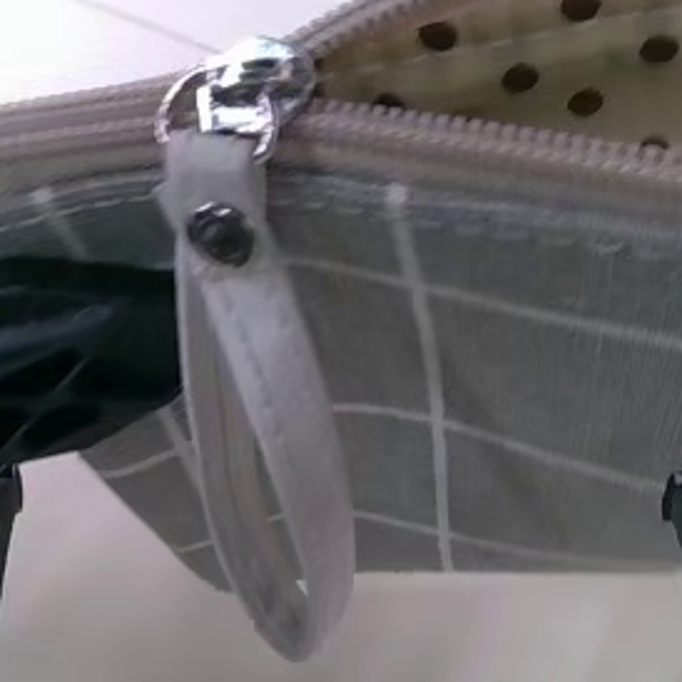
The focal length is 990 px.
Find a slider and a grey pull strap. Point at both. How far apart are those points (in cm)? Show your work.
Slider: at (235, 95), depth ≈ 9.9 cm
Grey pull strap: at (267, 449), depth ≈ 11.1 cm
Difference across the image ≈ 3.6 cm
Depth difference = 11.1 − 9.9 = 1.2 cm
Total distance = √(difference across the image² + depth difference²) = √(3.6² + 1.2²) = 3.8 cm
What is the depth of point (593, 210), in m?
0.098
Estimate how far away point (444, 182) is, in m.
0.099
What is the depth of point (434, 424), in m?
0.131
